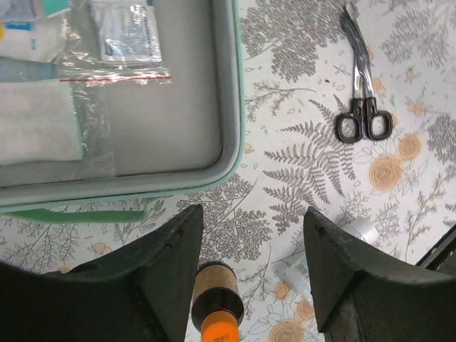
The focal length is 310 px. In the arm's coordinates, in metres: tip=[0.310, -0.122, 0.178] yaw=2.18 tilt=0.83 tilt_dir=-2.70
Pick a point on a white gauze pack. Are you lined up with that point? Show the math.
White gauze pack: pixel (16, 125)
Going straight down, the gripper lands at: (224, 182)
Error right in the image ≈ -0.169 m
Error up in the image ≈ 0.052 m
Image right, in the arm's axes = (cos(yaw), sin(yaw)) = (cos(2.18), sin(2.18)) = (-0.572, 0.820)
Image up, in the arm's axes = (-sin(yaw), cos(yaw)) = (-0.820, -0.572)
Move = error right × image right + error up × image up = -0.169 × (-0.572, 0.820) + 0.052 × (-0.820, -0.572) = (0.054, -0.168) m
Target = tip + move = (0.310, -0.122) + (0.054, -0.168) = (0.364, -0.290) m
Length of the move = √(0.054² + (-0.168)²) = 0.176 m
Lined up (within 0.02 m)? 0.176 ≥ 0.02, so no
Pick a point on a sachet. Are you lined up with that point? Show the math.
Sachet: pixel (127, 32)
Going straight down, the gripper lands at: (224, 182)
Error right in the image ≈ -0.086 m
Error up in the image ≈ 0.134 m
Image right, in the arm's axes = (cos(yaw), sin(yaw)) = (cos(2.18), sin(2.18)) = (-0.572, 0.820)
Image up, in the arm's axes = (-sin(yaw), cos(yaw)) = (-0.820, -0.572)
Move = error right × image right + error up × image up = -0.086 × (-0.572, 0.820) + 0.134 × (-0.820, -0.572) = (-0.061, -0.147) m
Target = tip + move = (0.310, -0.122) + (-0.061, -0.147) = (0.249, -0.269) m
Length of the move = √((-0.061)² + (-0.147)²) = 0.159 m
Lined up (within 0.02 m)? 0.159 ≥ 0.02, so no
